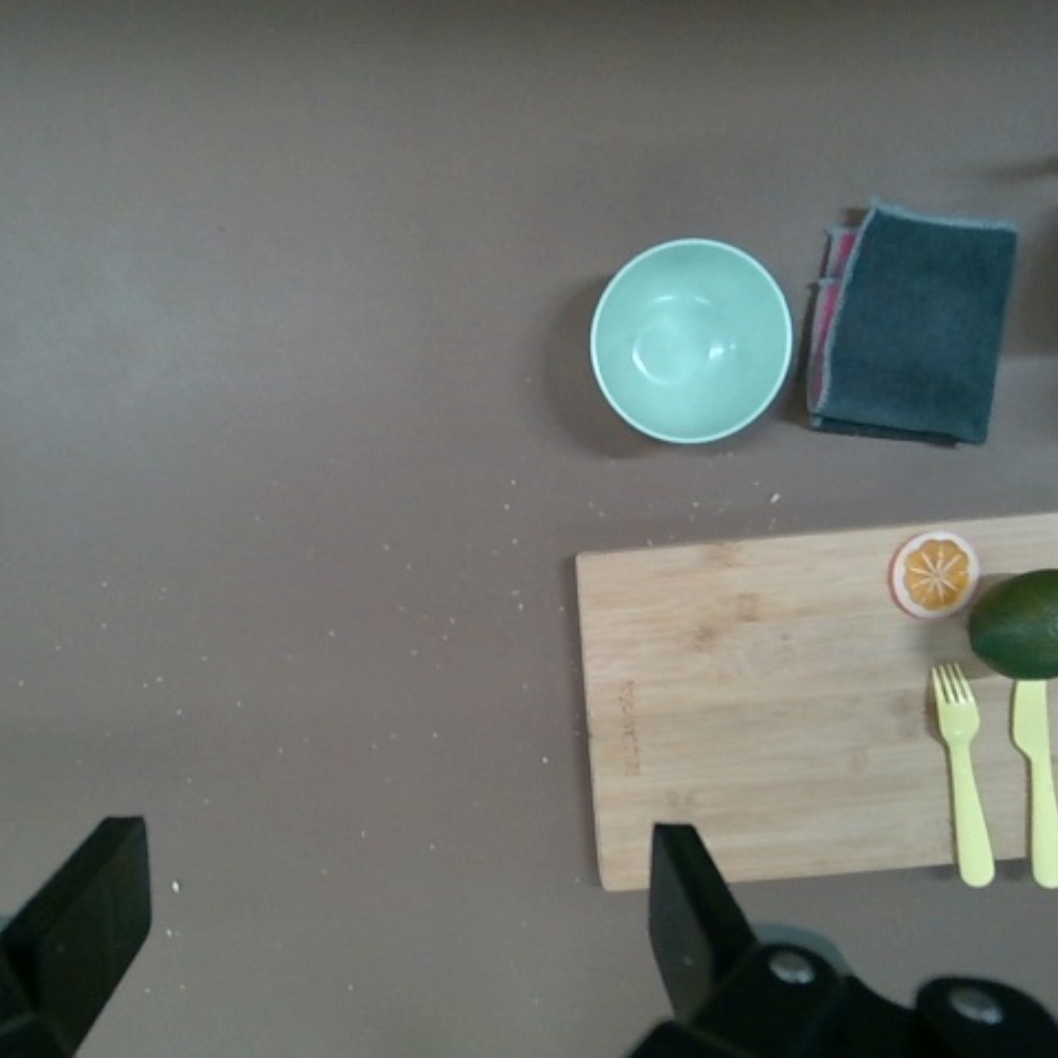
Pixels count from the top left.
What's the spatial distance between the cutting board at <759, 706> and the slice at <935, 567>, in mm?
146 millimetres
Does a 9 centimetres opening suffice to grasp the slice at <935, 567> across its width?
yep
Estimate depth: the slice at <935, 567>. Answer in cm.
55.6 centimetres
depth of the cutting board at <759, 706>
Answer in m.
0.574 metres
